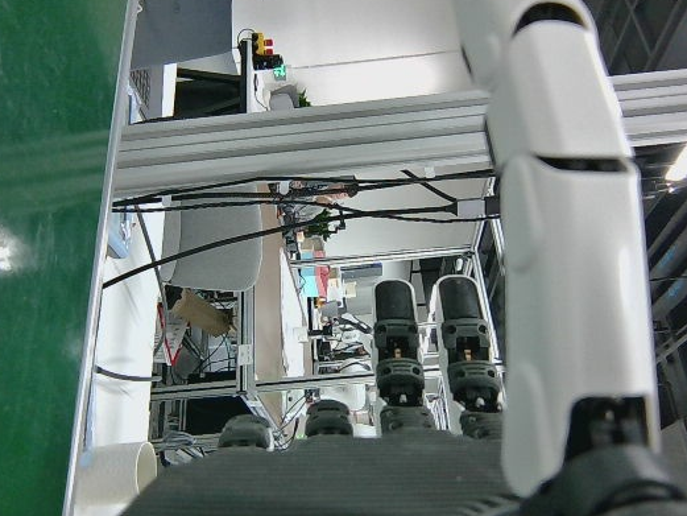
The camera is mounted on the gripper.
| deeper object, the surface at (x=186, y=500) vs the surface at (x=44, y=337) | The surface at (x=44, y=337). |
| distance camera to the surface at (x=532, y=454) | 0.069 m. |
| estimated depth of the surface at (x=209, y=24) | 1.170 m. |
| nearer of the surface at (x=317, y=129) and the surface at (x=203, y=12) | The surface at (x=317, y=129). |
